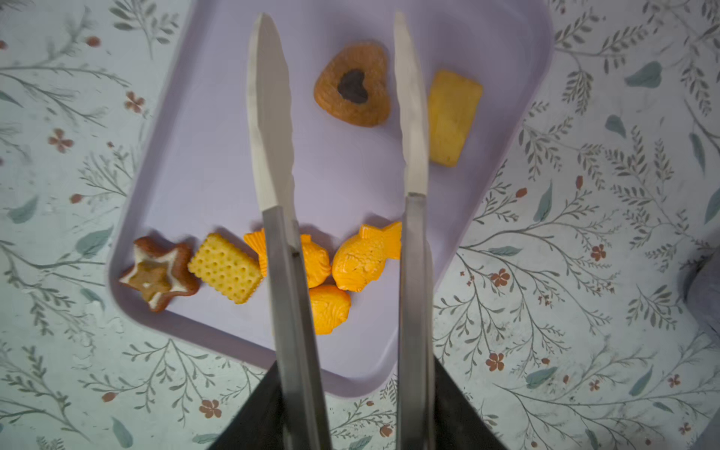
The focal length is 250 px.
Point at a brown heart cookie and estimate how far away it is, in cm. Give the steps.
Pixel: (351, 91)
Edge pixels: (314, 88), (385, 83)
Size in the image = √((385 − 314)² + (88 − 83)²) = 71 px
Physical size ≈ 4.8 cm
Distance = focal length × physical size / size in the image = 250 × 4.8 / 71 = 16.9 cm
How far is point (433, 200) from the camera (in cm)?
19.9
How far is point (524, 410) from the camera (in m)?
0.24
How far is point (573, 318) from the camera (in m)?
0.23
